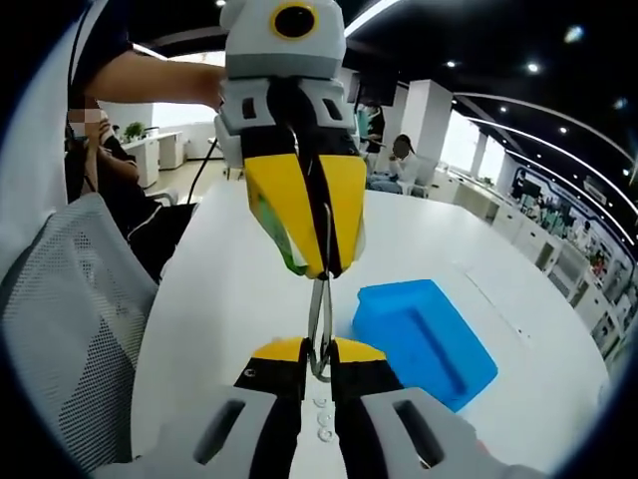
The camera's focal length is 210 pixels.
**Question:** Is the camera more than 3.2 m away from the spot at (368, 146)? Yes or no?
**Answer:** No.

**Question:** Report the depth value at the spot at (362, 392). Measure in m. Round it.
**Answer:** Its depth is about 0.06 m.

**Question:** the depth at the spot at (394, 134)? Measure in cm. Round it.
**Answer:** I'd say 386 cm.

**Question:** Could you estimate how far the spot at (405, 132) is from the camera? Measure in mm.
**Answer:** Estimated at 3612 mm.

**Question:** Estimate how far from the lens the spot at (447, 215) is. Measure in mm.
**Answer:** Estimated at 749 mm.

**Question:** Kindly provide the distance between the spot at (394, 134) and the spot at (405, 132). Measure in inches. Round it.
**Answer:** It comes to 12 in.

